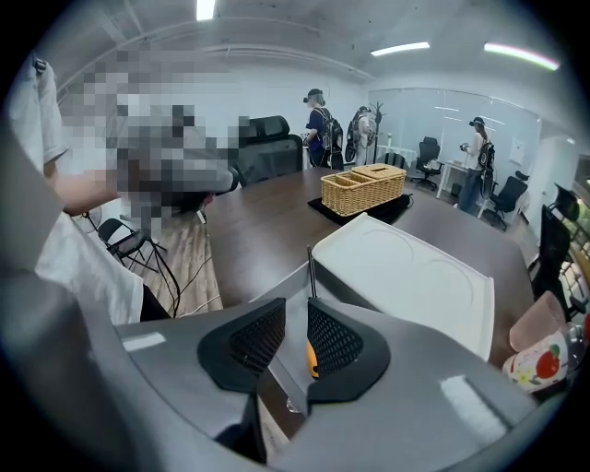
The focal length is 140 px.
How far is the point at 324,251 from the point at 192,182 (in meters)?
0.18

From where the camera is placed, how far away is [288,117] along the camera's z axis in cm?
257.2

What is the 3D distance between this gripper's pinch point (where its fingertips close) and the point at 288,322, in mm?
107

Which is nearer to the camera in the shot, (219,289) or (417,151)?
(219,289)

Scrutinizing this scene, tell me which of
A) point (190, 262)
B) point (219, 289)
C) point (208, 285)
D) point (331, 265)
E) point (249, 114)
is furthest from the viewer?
point (249, 114)

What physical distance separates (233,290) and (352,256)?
212 mm

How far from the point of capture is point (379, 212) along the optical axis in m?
0.38

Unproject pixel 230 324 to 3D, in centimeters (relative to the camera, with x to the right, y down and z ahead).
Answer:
(-3.4, 4.8, 6.0)

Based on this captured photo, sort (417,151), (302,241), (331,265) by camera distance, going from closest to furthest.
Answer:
1. (331,265)
2. (302,241)
3. (417,151)

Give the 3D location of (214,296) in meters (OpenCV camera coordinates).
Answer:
(-0.707, 0.566, 1.023)

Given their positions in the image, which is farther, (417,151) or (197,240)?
(417,151)

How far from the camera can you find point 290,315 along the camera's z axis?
0.19 m

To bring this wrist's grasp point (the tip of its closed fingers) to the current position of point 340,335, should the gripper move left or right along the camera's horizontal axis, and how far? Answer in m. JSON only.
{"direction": "right", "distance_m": 0.032}

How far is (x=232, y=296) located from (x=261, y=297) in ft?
0.32

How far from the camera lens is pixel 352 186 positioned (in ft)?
1.10

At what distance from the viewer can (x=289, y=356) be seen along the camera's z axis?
5.52 inches

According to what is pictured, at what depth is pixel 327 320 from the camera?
7.8cm

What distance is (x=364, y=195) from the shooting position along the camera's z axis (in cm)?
36.7

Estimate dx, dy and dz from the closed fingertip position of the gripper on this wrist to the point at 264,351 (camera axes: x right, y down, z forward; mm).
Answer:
(-16, 31, -30)

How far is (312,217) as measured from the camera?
0.41m

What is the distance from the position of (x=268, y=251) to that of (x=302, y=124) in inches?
138.61

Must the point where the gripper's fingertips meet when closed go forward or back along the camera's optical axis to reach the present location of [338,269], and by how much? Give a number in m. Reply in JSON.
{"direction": "forward", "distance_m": 0.062}

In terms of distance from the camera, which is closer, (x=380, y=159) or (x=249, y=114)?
(x=249, y=114)

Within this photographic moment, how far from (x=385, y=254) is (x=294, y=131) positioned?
11.404 ft

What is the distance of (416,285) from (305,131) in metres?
3.65

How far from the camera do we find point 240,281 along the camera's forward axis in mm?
247

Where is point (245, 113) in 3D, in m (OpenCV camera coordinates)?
(-1.016, -2.317, 2.182)
